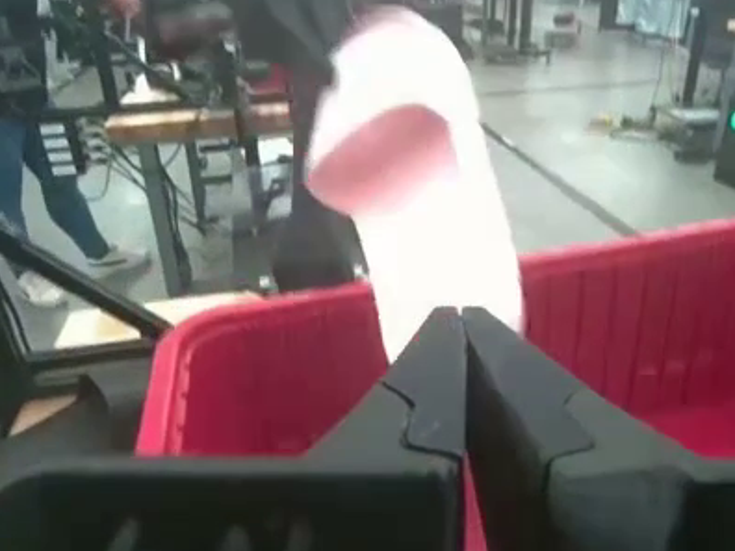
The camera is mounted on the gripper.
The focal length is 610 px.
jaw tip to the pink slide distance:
25.4 cm.
